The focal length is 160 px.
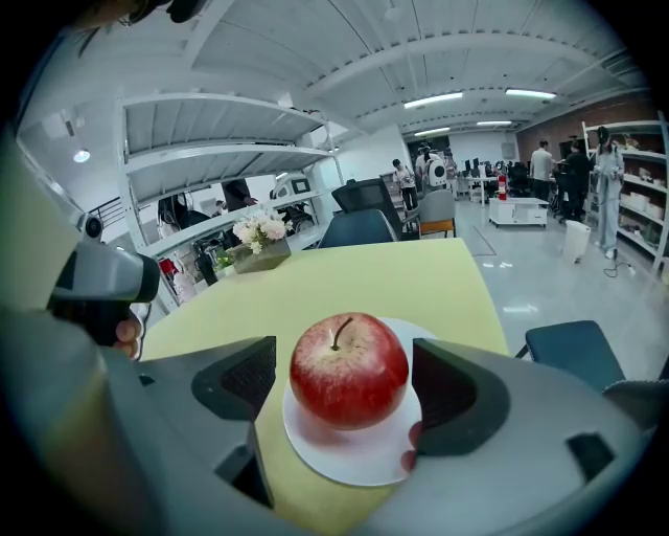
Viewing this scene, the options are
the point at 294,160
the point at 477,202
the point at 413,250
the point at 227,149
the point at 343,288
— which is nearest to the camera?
the point at 343,288

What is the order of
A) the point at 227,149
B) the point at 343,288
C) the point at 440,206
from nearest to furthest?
the point at 343,288, the point at 227,149, the point at 440,206

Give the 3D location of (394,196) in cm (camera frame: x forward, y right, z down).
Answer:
(502.3, 189.6, -231.8)

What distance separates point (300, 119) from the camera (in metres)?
1.336

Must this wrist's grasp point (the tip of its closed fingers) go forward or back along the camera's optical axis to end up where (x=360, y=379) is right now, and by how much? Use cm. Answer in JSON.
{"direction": "back", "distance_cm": 4.8}

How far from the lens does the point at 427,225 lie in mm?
1370

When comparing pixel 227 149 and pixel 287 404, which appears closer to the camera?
pixel 287 404

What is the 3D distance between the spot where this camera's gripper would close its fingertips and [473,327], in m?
0.161

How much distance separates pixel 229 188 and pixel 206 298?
1684mm

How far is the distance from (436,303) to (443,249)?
0.179m

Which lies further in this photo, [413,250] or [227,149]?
[227,149]

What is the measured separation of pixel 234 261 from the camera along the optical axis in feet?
1.715

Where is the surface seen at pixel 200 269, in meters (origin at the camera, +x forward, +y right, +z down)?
(0.754, -0.819, 0.034)

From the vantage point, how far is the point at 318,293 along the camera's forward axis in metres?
0.299

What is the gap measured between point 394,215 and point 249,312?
1031 millimetres

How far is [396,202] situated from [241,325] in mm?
5766

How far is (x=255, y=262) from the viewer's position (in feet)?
1.623

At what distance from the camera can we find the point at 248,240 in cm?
41.3

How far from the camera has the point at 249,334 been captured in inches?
9.18

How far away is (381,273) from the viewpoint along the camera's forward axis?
30.4cm

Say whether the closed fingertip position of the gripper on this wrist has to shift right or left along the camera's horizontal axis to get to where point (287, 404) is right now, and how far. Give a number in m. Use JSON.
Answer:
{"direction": "left", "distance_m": 0.041}

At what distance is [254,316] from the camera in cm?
28.0

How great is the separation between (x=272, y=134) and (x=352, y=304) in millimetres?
2193

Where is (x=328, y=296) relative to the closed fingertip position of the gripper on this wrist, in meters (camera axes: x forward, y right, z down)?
(0.173, -0.012, 0.006)

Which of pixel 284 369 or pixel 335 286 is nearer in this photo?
pixel 284 369

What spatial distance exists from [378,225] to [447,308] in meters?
0.580

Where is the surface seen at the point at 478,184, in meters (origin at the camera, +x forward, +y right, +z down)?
(3.462, 4.083, -2.326)
